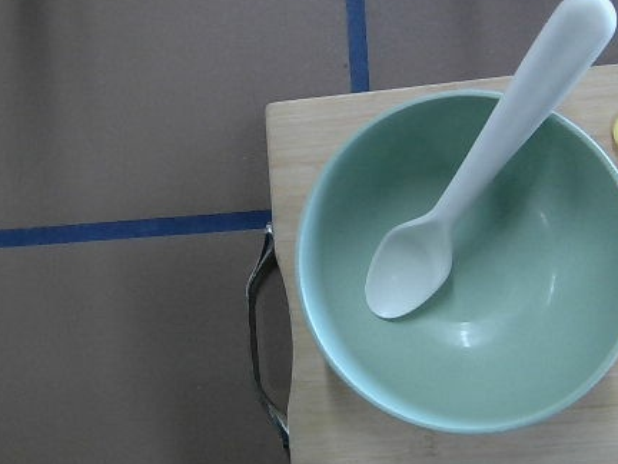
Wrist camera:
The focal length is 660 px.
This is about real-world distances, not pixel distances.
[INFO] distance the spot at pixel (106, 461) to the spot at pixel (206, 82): 0.216 meters
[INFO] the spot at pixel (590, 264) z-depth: 0.275 meters
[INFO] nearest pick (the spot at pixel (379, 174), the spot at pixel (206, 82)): The spot at pixel (379, 174)
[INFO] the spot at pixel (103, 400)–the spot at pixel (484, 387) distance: 0.208 meters
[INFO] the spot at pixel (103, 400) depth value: 0.368 meters
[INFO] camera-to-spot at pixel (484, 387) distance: 0.284 meters
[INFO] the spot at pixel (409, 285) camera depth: 0.304 meters
